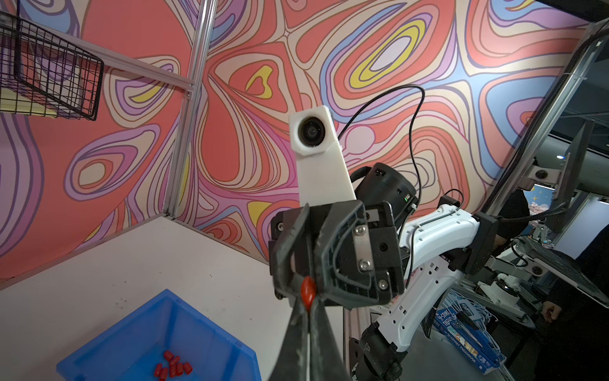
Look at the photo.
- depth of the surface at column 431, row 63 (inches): 23.5
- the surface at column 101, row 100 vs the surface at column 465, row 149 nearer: surface at column 101, row 100
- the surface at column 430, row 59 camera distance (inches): 23.5
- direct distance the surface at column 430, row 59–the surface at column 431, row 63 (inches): 0.3
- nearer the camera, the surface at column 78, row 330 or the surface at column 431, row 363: surface at column 78, row 330
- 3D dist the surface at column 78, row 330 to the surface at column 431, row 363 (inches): 33.8
